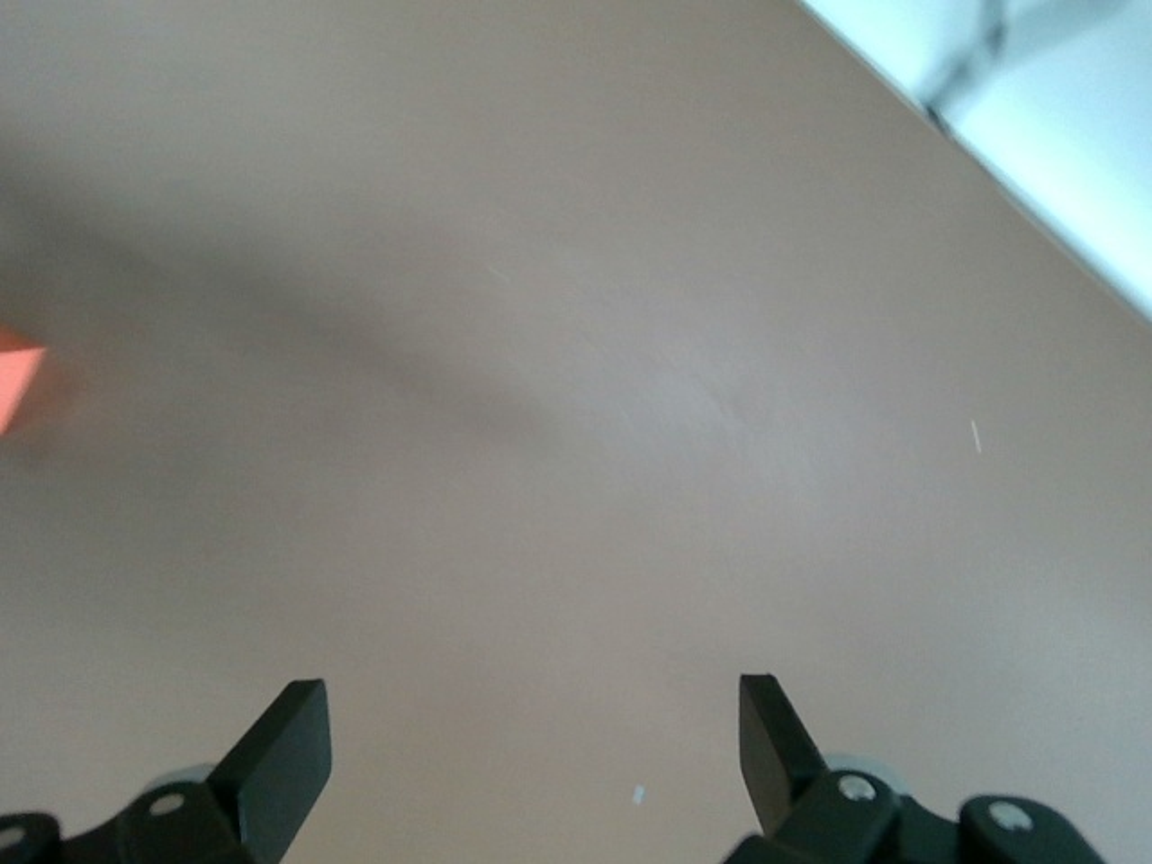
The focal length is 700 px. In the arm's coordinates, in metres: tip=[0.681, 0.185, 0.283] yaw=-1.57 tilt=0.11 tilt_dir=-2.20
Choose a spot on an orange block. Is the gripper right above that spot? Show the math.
Orange block: at (22, 355)
Spot straight below the gripper: (519, 449)
Error right in the picture ≈ -0.287 m
Error up in the picture ≈ 0.066 m
Picture right, in the arm's axes = (cos(yaw), sin(yaw)) = (cos(-1.57), sin(-1.57)) = (0.001, -1.000)
Picture up, in the arm's axes = (-sin(yaw), cos(yaw)) = (1.000, 0.001)
Move = error right × picture right + error up × picture up = -0.287 × (0.001, -1.000) + 0.066 × (1.000, 0.001) = (0.066, 0.287) m
Target = tip + move = (0.681, 0.185) + (0.066, 0.287) = (0.747, 0.472) m
Distance to move = √(0.066² + 0.287²) = 0.294 m
Lined up (within 0.02 m)? 0.294 ≥ 0.02, so no
